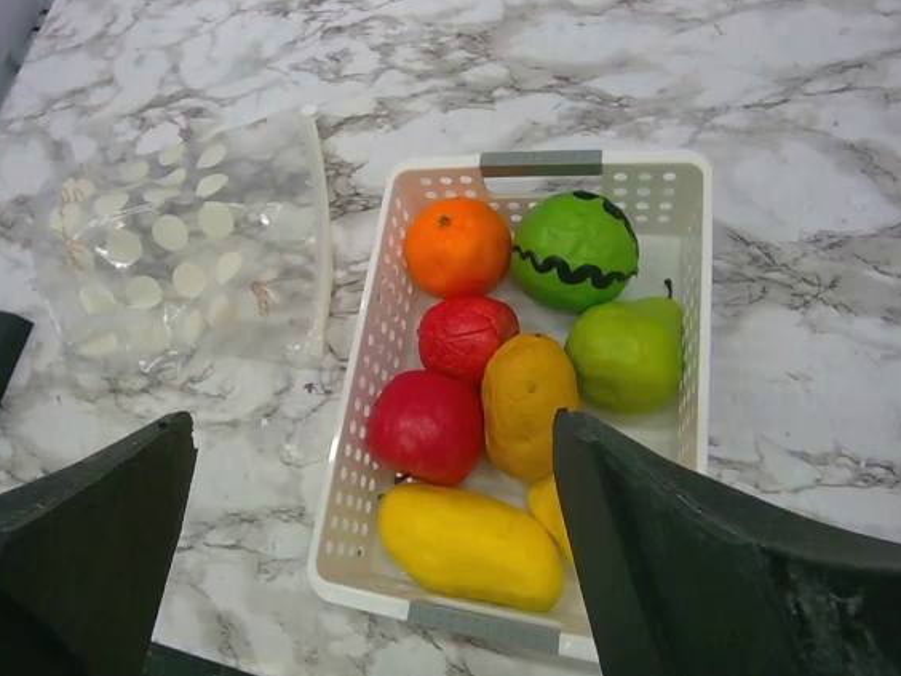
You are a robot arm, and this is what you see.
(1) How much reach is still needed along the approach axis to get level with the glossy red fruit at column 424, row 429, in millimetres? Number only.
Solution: 127
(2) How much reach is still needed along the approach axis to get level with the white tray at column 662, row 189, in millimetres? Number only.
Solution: 259
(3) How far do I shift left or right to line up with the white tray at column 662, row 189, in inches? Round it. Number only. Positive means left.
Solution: -7
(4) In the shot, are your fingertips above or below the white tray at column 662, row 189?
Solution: below
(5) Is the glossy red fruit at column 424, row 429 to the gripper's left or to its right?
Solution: right
